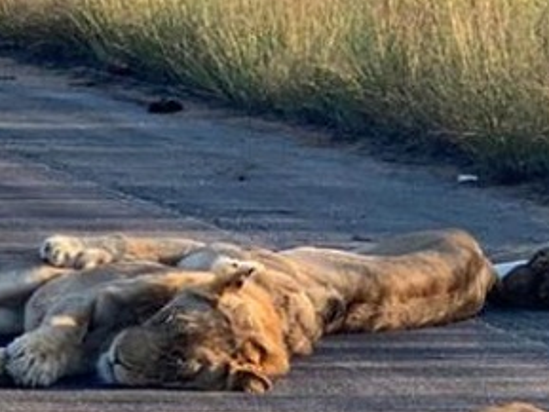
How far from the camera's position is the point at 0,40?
36.5 m

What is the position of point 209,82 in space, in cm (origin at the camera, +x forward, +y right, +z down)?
(2973, -36, -69)

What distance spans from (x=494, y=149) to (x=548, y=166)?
2.46 ft

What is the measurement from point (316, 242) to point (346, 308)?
394 centimetres

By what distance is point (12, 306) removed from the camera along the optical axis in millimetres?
15716

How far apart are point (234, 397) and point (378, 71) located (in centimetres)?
1272

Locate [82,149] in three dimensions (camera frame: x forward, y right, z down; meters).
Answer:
(25.01, -0.91, -0.27)

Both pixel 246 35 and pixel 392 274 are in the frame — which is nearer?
pixel 392 274

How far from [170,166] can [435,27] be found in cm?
321

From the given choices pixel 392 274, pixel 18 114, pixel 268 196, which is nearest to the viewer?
pixel 392 274

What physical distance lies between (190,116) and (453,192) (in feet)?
18.5

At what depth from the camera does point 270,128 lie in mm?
27062

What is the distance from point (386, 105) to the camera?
86.2 feet

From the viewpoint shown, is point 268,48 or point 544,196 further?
point 268,48

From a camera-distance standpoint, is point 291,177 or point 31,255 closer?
point 31,255

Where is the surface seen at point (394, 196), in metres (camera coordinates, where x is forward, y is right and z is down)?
(22.25, 0.50, -0.04)

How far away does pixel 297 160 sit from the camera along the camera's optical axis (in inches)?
966

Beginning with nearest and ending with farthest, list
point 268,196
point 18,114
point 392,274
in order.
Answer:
point 392,274, point 268,196, point 18,114

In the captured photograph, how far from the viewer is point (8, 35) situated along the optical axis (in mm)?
36365

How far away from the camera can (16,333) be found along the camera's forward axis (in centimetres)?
1568

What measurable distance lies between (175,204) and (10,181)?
4.62 feet

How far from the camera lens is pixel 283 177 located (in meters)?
23.3

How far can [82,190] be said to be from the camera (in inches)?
872
